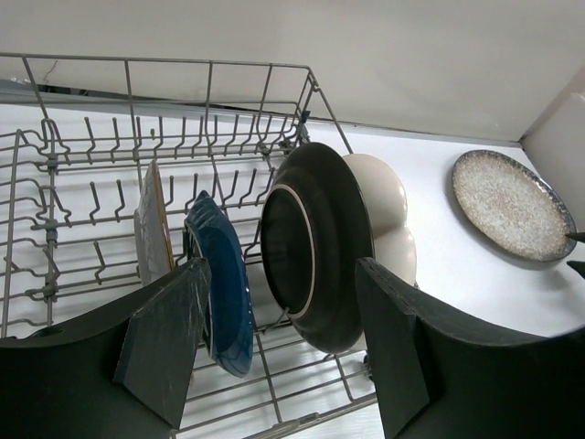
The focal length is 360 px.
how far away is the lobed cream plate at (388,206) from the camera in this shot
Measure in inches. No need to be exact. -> Approx. 13 in.
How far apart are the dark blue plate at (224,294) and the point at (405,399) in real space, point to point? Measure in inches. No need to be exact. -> Approx. 10 in.
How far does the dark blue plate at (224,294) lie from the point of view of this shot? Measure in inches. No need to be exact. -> Approx. 13 in.
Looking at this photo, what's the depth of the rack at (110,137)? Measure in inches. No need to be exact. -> Approx. 21 in.
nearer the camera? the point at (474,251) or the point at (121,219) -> The point at (121,219).
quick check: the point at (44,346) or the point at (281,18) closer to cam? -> The point at (44,346).
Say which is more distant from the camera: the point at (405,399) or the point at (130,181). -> The point at (130,181).
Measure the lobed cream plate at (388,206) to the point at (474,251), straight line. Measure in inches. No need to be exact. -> Approx. 16 in.
